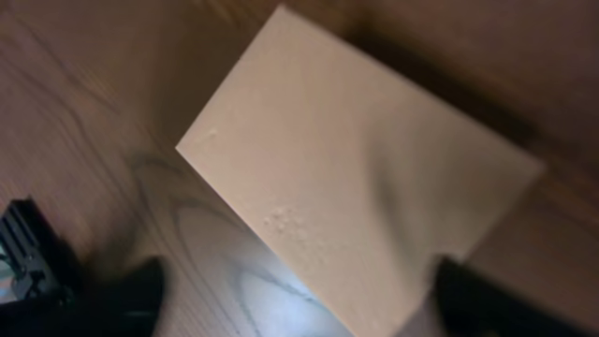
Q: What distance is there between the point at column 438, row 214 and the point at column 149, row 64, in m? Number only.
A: 0.398
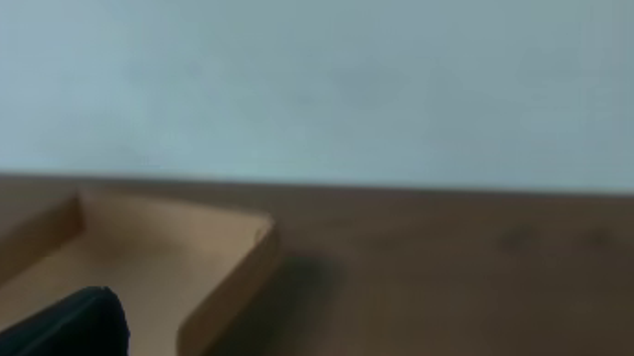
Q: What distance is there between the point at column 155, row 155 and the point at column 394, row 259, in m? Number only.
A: 0.364
